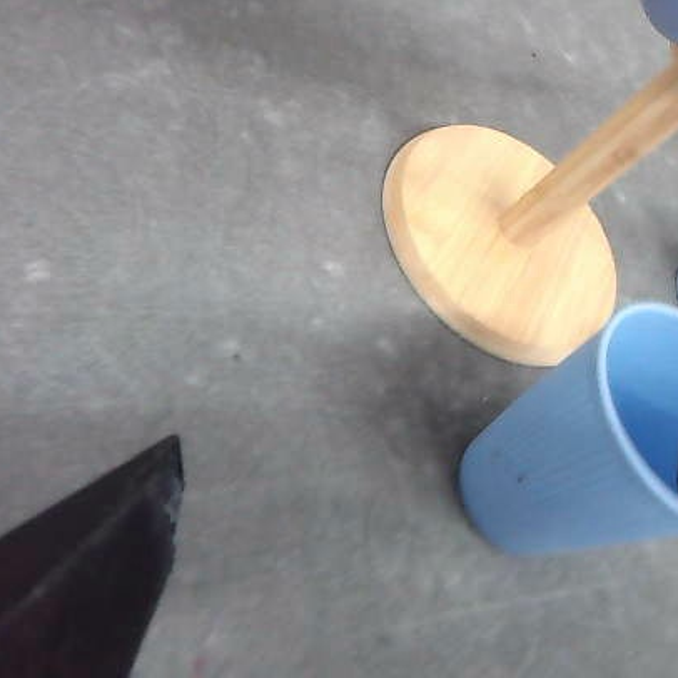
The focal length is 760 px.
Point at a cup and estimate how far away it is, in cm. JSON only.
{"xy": [571, 470], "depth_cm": 26.6}
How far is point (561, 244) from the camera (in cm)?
44.0
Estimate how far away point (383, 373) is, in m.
0.346
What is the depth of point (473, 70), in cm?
50.3
